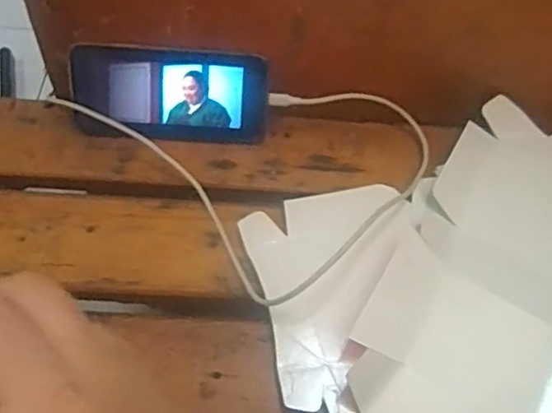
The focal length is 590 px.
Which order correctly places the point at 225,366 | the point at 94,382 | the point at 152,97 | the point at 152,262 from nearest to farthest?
the point at 94,382 < the point at 225,366 < the point at 152,262 < the point at 152,97

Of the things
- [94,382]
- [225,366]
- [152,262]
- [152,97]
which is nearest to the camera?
[94,382]

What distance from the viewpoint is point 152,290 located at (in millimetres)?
451

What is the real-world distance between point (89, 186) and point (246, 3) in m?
0.204

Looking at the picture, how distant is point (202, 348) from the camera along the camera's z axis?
16.52 inches

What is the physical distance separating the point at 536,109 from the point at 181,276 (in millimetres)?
359

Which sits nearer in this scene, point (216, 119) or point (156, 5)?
point (156, 5)

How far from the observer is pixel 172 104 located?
0.517 meters

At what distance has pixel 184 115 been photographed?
0.522 metres

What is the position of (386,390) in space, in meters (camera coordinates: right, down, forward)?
(0.076, 0.126, 0.402)

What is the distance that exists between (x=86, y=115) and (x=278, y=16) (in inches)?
7.48

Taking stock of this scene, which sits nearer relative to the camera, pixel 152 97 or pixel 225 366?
pixel 225 366

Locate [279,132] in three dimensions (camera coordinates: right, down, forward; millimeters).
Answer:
(3, -68, 545)

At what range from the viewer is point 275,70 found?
504 mm

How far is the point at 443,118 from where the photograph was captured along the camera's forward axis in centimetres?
54.8

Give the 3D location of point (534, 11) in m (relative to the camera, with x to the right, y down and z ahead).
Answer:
(0.205, -0.155, 0.467)

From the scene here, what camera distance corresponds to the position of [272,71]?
1.657ft

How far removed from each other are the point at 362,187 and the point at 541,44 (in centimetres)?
19.0

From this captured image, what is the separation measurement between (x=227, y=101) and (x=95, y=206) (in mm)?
145

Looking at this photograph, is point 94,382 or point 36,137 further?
point 36,137

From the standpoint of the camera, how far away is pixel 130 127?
20.38 inches

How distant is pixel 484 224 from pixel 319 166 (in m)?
0.149

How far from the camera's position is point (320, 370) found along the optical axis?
41.0cm
